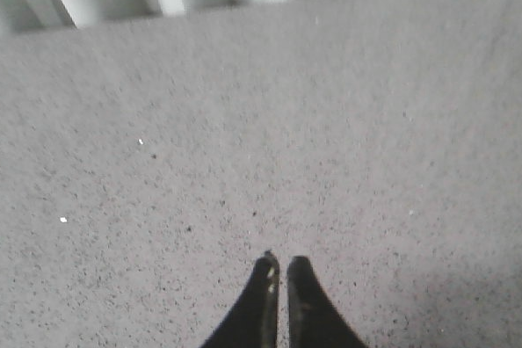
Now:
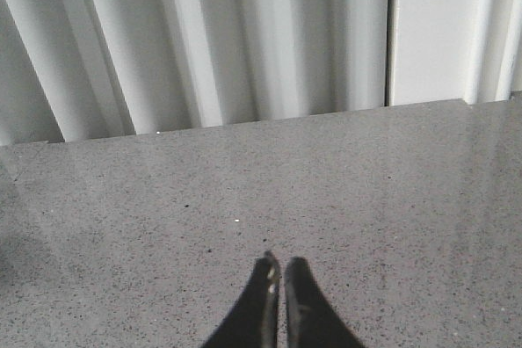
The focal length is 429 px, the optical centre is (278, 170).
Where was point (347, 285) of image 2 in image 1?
[354, 284]
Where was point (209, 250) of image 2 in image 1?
[188, 227]
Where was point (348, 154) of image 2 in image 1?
[353, 72]
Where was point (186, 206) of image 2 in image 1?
[153, 156]
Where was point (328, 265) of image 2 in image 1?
[331, 254]
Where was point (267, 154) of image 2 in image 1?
[249, 69]
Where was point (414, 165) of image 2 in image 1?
[435, 94]
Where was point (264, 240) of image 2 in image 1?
[254, 214]
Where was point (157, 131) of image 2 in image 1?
[102, 20]
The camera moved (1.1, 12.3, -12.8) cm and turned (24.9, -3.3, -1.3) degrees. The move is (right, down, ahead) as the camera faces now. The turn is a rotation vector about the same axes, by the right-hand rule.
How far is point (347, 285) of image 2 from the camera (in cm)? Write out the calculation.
Same point in image 1: (354, 284)
Lens distortion: small
With the camera's turn undone = (354, 284) rotated by (-24.9, 3.3, 1.3) degrees = (398, 534)
Disparity in y = 534 - 285 = 249 px
Pixels from centre = 534 - 170 = 364 px
Depth = (focal length * move down - pixels from centre * move ahead) / disparity = (429 * 12.3 - 364 * (-12.8)) / 249 = (5276.7 - (-4659.2)) / 249 = 9935.9 / 249 = 39.9 cm
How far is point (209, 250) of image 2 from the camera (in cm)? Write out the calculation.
Same point in image 1: (188, 227)
Lens distortion: small
With the camera's turn undone = (188, 227) rotated by (-24.9, 3.3, 1.3) degrees = (197, 439)
Disparity in y = 439 - 250 = 189 px
Pixels from centre = 439 - 170 = 269 px
Depth = (focal length * move down - pixels from centre * move ahead) / disparity = (429 * 12.3 - 269 * (-12.8)) / 189 = (5276.7 - (-3443.2)) / 189 = 8719.9 / 189 = 46.1 cm
